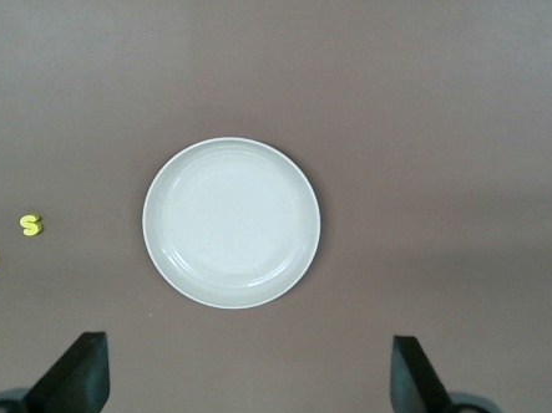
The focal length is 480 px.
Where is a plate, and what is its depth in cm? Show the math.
Location: (231, 224)
Edges: (142, 223), (319, 223)
Apparent span = 319 − 142 = 177 px
Actual span ≈ 19.9 cm
Depth = focal length × actual span / apparent span = 480 × 19.9 / 177 = 54.0 cm
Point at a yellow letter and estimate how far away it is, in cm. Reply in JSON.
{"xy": [29, 222], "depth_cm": 56.1}
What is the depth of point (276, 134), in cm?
54.6
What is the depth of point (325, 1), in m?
0.52
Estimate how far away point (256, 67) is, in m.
0.53
